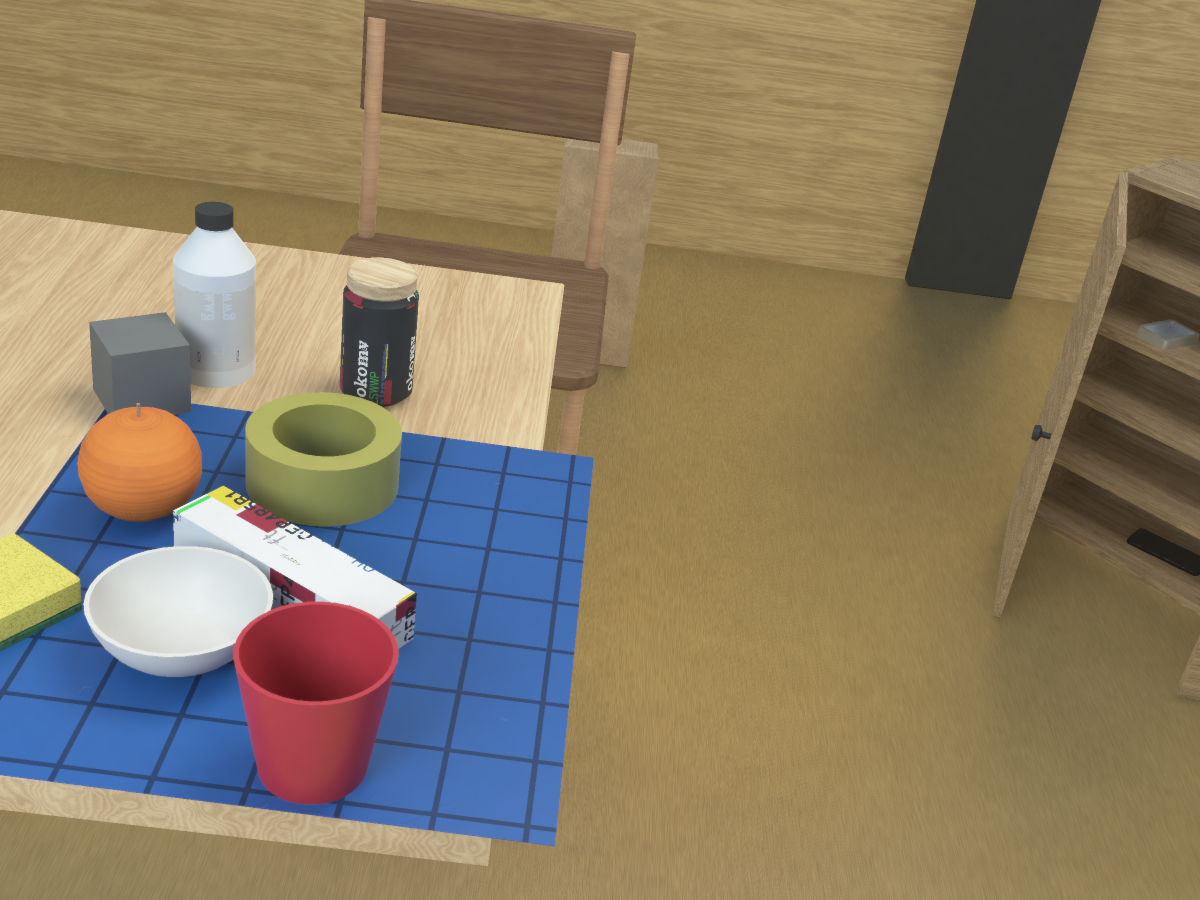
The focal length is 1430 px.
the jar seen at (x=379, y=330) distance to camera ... 1155 millimeters
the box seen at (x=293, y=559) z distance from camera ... 936 millimeters
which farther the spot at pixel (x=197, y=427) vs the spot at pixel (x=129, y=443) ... The spot at pixel (x=197, y=427)
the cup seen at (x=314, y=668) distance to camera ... 839 millimeters
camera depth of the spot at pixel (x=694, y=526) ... 2596 millimeters
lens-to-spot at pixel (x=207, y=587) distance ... 934 millimeters
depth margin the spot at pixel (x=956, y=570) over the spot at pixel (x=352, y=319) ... 1424 millimeters
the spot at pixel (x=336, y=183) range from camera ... 3684 millimeters
